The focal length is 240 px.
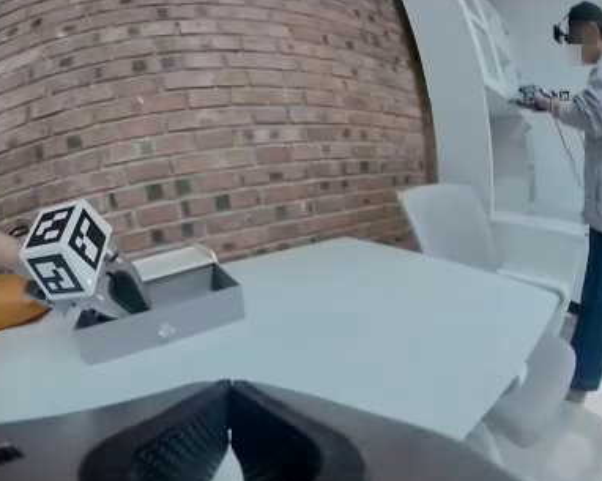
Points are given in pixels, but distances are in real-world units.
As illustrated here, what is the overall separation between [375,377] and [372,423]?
0.178m

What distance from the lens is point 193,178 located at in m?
0.580

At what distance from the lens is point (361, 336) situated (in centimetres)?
29.1

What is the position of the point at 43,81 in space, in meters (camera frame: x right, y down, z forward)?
(-0.612, -0.446, 0.320)

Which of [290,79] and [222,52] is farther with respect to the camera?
[290,79]

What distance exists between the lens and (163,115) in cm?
51.4

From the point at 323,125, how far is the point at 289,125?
13.2 cm

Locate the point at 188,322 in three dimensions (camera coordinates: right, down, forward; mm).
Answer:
(-148, 111, 280)

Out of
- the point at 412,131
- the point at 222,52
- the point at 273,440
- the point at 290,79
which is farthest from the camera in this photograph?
the point at 412,131

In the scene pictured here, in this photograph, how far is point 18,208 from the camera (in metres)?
0.330

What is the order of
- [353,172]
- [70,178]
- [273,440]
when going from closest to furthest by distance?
[273,440] → [70,178] → [353,172]

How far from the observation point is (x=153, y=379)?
0.668 ft

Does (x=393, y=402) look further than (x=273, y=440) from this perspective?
Yes

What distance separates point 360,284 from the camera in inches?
17.60

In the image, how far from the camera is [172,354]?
24.9 cm

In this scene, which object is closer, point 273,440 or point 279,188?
point 273,440

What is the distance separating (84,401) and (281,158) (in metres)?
0.723

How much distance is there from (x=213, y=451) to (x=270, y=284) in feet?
1.280

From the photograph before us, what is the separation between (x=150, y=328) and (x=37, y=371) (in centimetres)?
20.1

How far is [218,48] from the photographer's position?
0.559m

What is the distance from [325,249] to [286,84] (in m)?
0.522

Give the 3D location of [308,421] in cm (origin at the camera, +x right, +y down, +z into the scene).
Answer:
(0.5, 5.9, 6.7)

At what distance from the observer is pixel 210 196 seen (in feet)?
2.009
